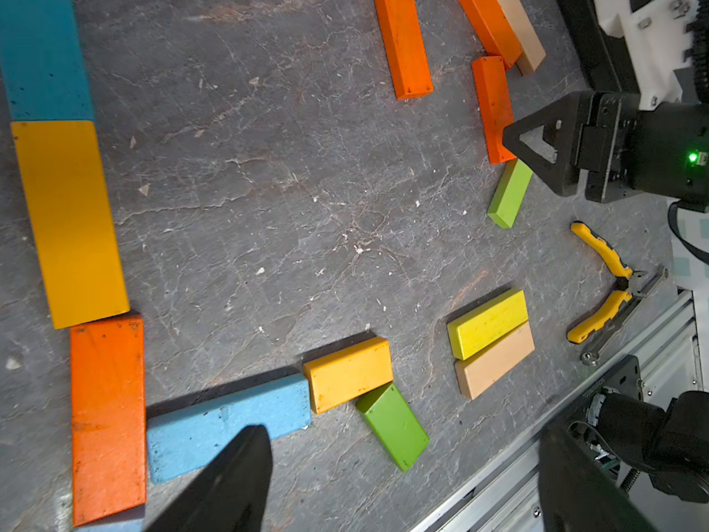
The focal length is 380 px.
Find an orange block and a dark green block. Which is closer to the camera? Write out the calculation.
Orange block: pixel (109, 341), depth ≈ 18.5 cm
Dark green block: pixel (383, 407), depth ≈ 27.1 cm
Compare the depths: 18.5 < 27.1
Closer: orange block
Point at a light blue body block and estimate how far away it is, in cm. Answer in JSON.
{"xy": [191, 433], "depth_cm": 20.4}
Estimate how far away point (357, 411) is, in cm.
27.5
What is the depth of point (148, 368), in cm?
20.5
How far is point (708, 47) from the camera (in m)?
0.220
